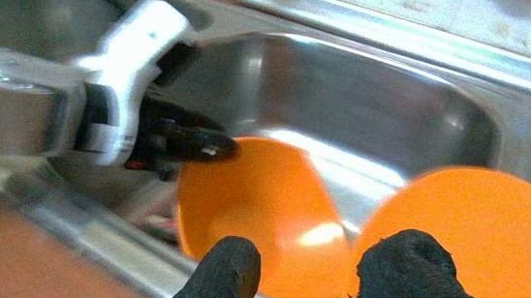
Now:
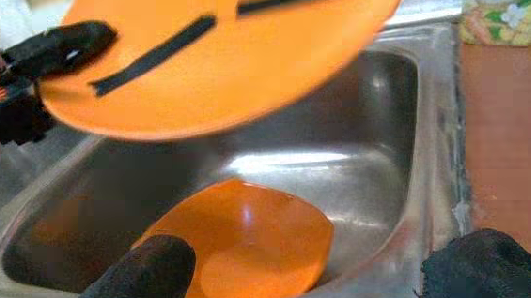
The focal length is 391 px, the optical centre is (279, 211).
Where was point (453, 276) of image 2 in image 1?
on the gripper
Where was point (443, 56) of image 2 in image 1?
[527, 132]
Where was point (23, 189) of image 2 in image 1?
hidden
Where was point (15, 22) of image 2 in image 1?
out of view
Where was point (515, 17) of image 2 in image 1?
out of view
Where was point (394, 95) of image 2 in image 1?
[461, 143]
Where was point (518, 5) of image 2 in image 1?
out of view
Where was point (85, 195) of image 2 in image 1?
hidden
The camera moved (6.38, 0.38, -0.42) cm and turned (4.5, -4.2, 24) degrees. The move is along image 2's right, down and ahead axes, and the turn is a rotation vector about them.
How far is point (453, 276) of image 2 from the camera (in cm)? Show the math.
In image 1: it moves with the camera, so can't triangulate
Depth by eye ≈ 8.7 cm
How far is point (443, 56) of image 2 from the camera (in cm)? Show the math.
In image 1: (527, 132)
Lens distortion: small
Corrected for the turn = (527, 132) rotated by (-4.5, 4.2, -24) degrees = (512, 58)
Parallax in x = 512 - 443 = 69 px
Pixels from centre = 512 - 279 = 233 px
Depth = (focal length · move right - pixels from centre · move ahead) / parallax = (391 · 6.38 - 233 · (-0.42)) / 69 = (2494.58 - (-97.86)) / 69 = 2592.44 / 69 = 37.6 cm
